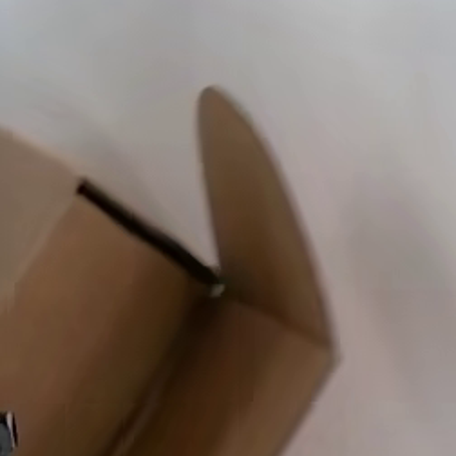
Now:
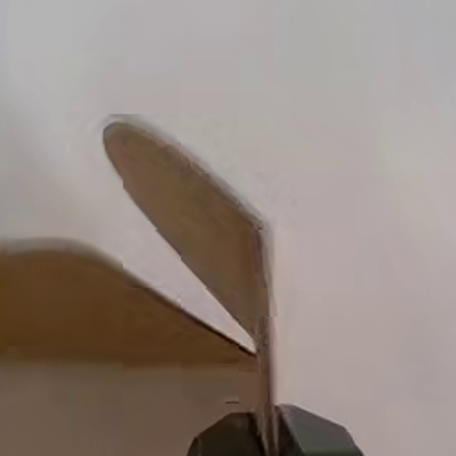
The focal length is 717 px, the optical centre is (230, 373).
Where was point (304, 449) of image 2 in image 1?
on the gripper
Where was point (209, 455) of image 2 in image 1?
on the gripper
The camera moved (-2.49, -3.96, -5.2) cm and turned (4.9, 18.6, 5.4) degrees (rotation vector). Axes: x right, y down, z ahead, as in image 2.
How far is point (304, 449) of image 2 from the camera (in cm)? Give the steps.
Match in image 1: it moves with the camera, so can't triangulate
Estimated depth ≈ 7.5 cm
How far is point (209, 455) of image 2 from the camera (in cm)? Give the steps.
Match in image 1: it moves with the camera, so can't triangulate
Estimated depth ≈ 7.6 cm
